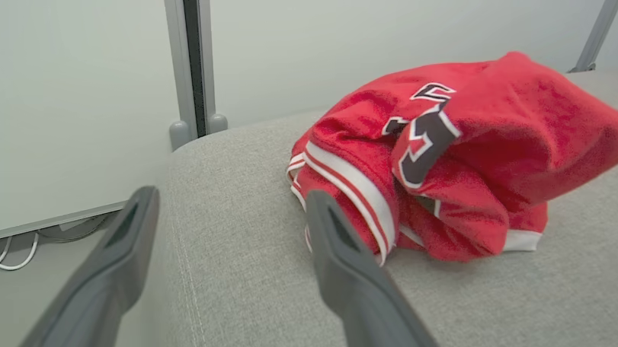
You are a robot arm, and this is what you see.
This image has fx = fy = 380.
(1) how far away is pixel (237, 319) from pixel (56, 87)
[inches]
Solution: 21.2
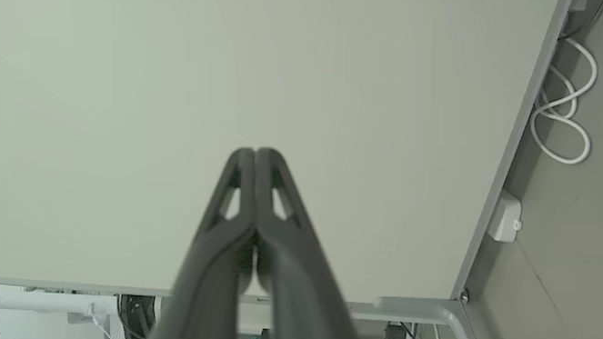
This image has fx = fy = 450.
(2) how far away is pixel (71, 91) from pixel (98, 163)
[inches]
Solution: 5.8
